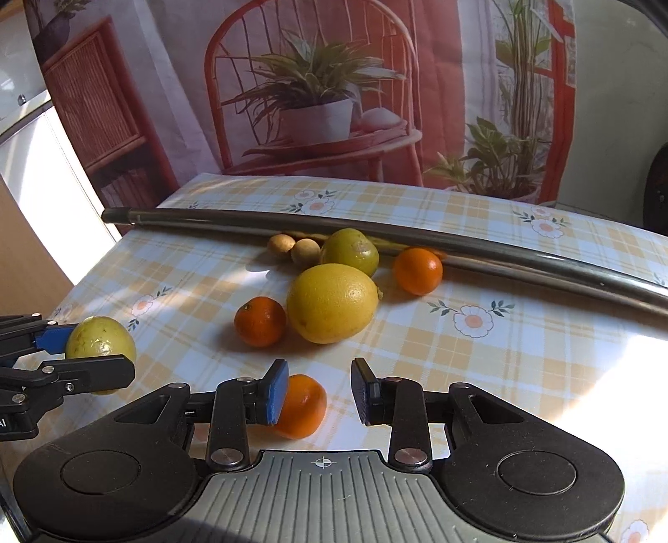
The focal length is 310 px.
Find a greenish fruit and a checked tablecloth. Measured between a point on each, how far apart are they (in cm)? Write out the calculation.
Greenish fruit: at (350, 251), depth ≈ 23.5 cm
Checked tablecloth: at (522, 359), depth ≈ 18.1 cm
Difference in the image plane ≈ 14.2 cm
Depth difference = 23.5 − 18.1 = 5.4 cm
Total distance = √(difference in the image plane² + depth difference²) = √(14.2² + 5.4²) = 15.2 cm
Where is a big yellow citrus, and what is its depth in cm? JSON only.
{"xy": [332, 303], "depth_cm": 19.5}
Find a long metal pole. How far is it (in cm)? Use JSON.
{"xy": [501, 251], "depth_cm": 21.9}
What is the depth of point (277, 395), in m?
0.112
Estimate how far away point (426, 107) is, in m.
0.551
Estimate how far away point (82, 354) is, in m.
0.134
